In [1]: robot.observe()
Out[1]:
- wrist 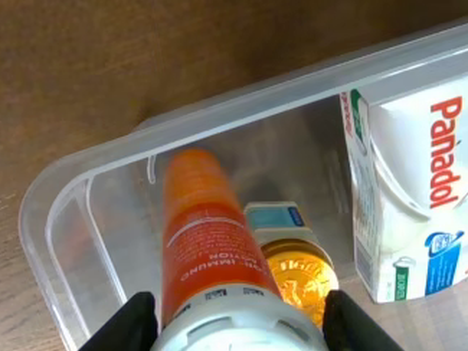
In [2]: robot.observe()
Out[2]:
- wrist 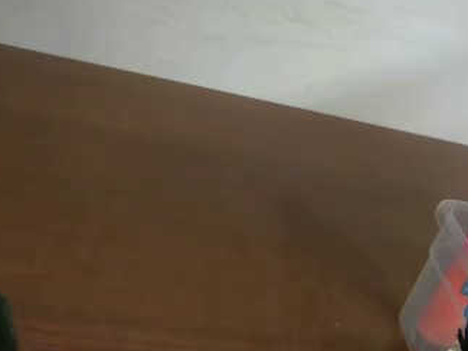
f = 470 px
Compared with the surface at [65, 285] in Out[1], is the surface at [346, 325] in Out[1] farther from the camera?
No
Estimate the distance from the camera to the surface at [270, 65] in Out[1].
Its depth is about 0.213 meters.
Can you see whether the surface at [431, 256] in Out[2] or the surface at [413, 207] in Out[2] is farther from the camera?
The surface at [413, 207] in Out[2] is the farther one.
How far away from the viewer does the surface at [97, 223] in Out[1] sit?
Maybe 0.229 meters.
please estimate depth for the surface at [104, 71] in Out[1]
Somewhere near 0.210 meters.
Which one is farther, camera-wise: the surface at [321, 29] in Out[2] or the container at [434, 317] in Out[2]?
My answer is the surface at [321, 29] in Out[2].
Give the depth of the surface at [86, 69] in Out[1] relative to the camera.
Looks like 0.209 meters.
